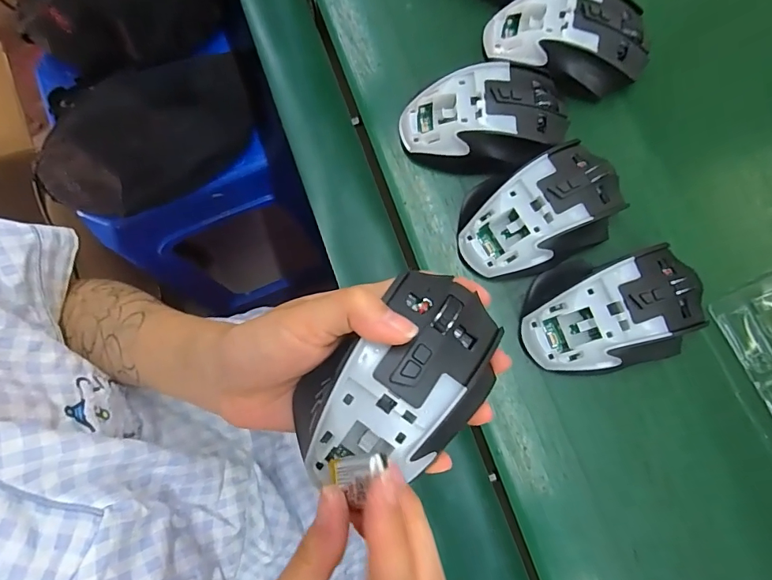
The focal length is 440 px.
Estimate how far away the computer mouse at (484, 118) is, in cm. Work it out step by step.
Opposite edges: (399, 120), (568, 120)
Actual span ≈ 12.1 cm
Span in the image = 568 - 399 = 169 px
Distance from the camera = focal length × actual span / span in the image = 440 × 12.1 / 169 = 31.5 cm
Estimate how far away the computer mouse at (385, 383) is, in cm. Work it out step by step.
Opposite edges: (480, 301), (311, 478)
Actual span ≈ 11.3 cm
Span in the image = √((480 - 311)² + (478 - 301)²) = 245 px
Distance from the camera = focal length × actual span / span in the image = 440 × 11.3 / 245 = 20.3 cm
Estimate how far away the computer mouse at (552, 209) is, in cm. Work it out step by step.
Opposite edges: (458, 253), (619, 178)
Actual span ≈ 12.0 cm
Span in the image = √((619 - 458)² + (253 - 178)²) = 178 px
Distance from the camera = focal length × actual span / span in the image = 440 × 12.0 / 178 = 29.7 cm
